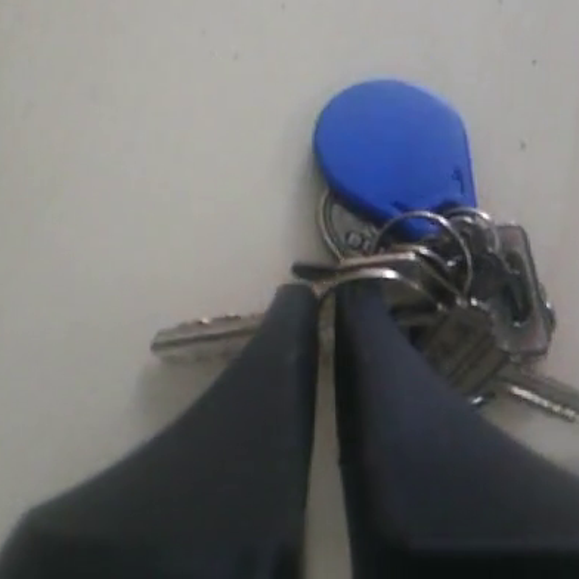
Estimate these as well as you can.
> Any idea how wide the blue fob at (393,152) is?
Something like 31mm.
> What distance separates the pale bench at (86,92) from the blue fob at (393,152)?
It's about 68mm.
